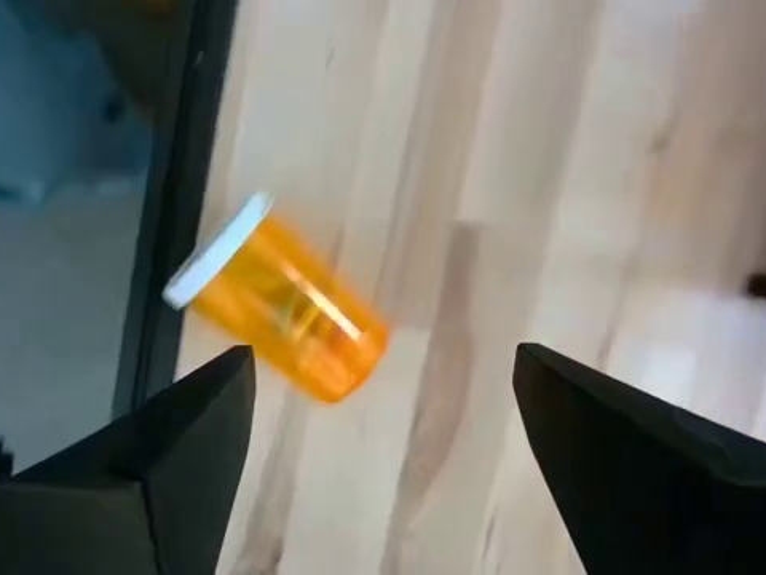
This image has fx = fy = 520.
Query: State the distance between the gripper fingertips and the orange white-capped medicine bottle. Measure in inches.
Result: 2.8 inches
